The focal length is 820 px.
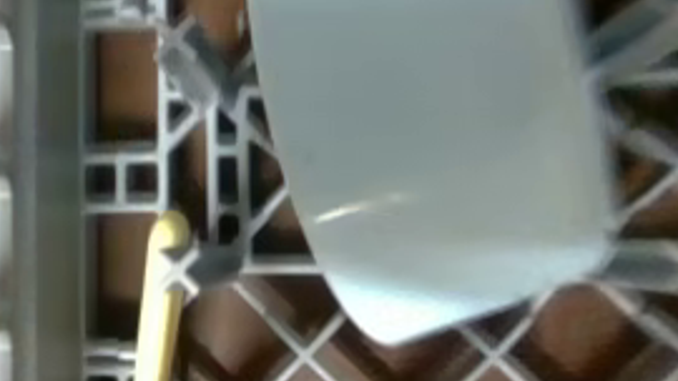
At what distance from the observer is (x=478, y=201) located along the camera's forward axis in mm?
150

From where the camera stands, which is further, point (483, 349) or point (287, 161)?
point (483, 349)

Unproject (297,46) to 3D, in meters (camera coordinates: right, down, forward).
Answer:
(-0.008, -0.025, 0.140)

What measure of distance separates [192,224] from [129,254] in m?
0.03

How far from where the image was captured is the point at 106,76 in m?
0.27

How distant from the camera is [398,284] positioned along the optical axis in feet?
0.51

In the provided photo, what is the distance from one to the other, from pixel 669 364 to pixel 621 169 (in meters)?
0.06

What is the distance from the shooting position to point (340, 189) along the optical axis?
14.4 centimetres

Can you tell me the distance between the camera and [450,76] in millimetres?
143

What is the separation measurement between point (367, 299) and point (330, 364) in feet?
0.30

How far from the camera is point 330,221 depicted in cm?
14.5

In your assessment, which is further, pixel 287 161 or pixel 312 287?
pixel 312 287

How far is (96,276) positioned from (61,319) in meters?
0.03

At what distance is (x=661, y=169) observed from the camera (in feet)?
0.83

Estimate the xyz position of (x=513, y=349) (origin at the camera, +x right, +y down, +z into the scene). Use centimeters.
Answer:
(5.1, 4.8, 26.0)

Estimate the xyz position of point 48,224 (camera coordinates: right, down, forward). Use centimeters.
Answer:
(-8.2, 1.0, 22.1)

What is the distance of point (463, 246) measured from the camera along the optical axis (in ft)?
0.50

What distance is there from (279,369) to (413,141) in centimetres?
11.7

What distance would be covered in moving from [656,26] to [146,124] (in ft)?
0.51

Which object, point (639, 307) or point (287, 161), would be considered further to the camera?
point (639, 307)

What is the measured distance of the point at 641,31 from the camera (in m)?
0.19
